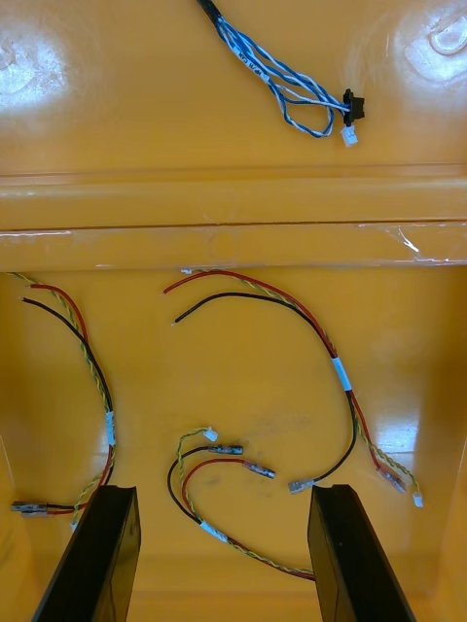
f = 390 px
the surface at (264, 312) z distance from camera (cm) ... 21
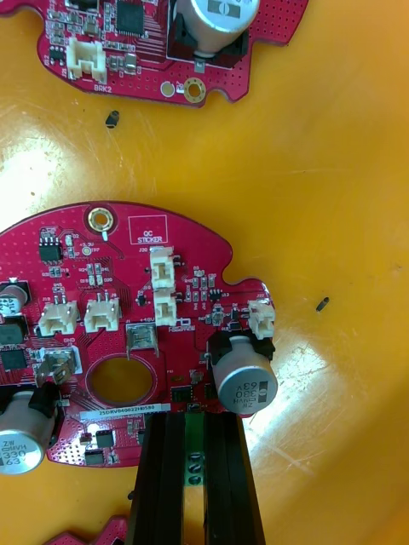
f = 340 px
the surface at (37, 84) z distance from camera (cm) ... 9
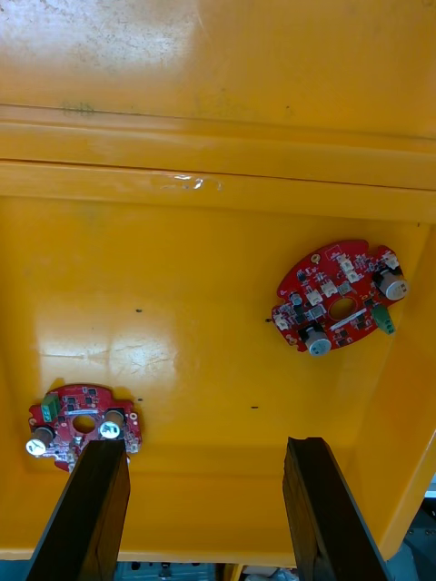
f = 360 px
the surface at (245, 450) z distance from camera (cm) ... 32
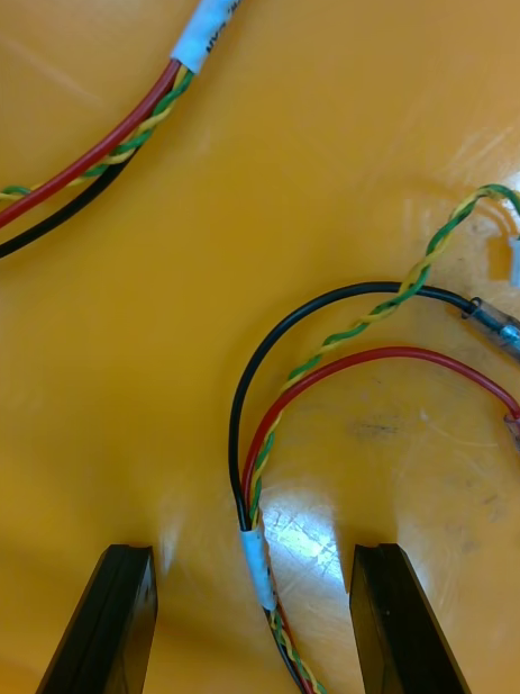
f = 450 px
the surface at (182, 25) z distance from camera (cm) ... 6
